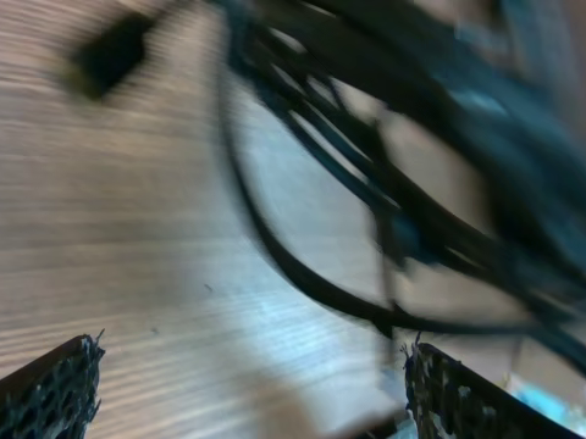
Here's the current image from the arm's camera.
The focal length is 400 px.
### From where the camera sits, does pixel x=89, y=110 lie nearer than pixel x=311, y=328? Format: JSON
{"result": true}

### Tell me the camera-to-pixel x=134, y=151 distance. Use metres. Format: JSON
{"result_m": 0.22}

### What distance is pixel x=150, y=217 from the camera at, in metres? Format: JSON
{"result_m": 0.23}

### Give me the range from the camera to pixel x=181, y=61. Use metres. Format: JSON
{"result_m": 0.22}

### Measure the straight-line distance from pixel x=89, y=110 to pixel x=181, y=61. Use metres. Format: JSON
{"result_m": 0.06}

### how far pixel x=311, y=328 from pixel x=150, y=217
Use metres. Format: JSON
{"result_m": 0.20}

